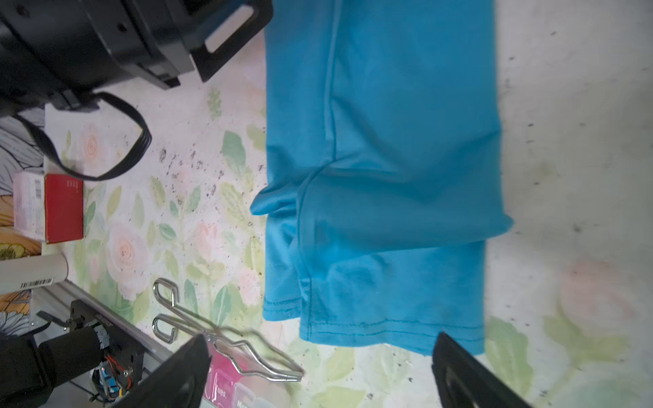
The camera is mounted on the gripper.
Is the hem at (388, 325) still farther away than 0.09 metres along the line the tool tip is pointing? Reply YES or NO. NO
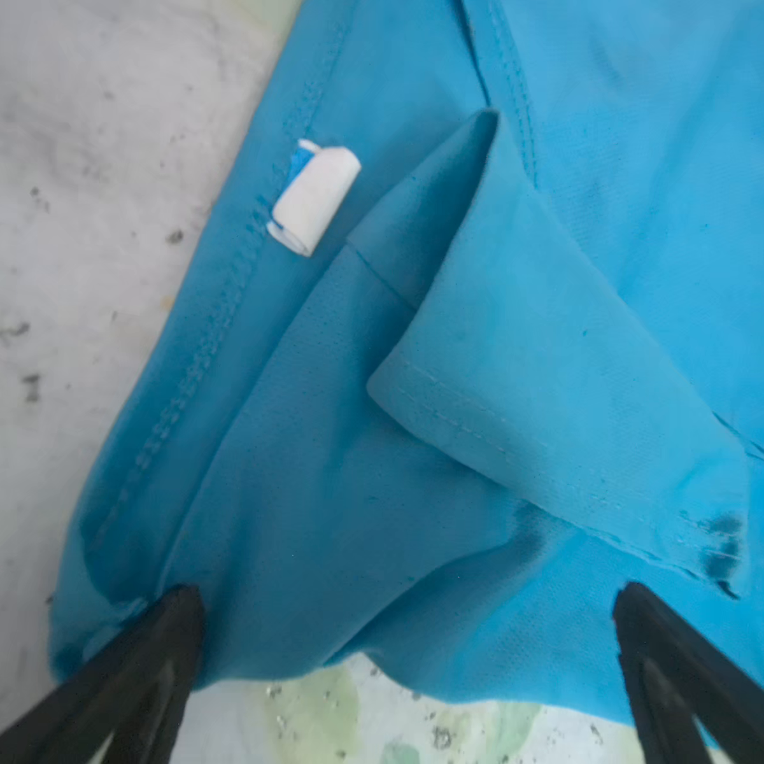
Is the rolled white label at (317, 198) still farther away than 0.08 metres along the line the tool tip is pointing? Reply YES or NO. NO
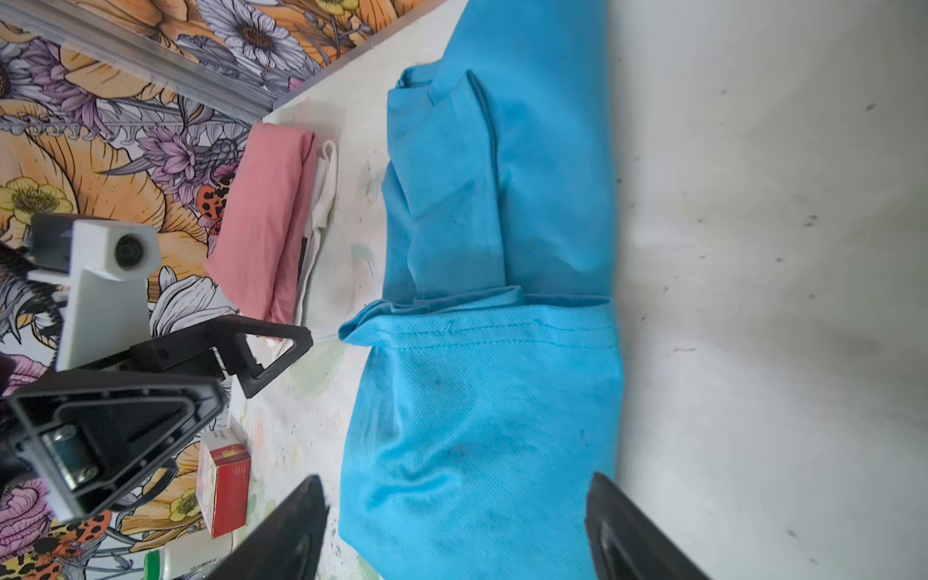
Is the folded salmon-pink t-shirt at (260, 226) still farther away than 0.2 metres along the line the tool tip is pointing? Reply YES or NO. YES
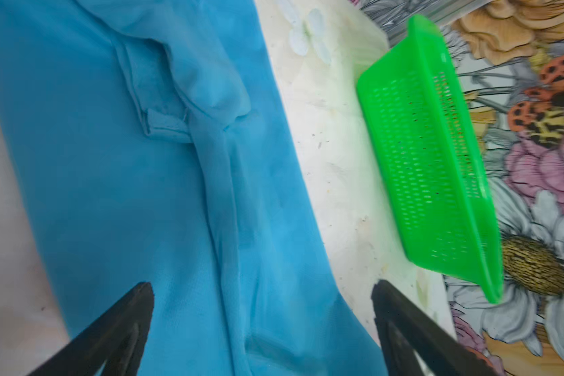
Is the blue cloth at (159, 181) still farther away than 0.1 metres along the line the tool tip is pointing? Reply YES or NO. NO
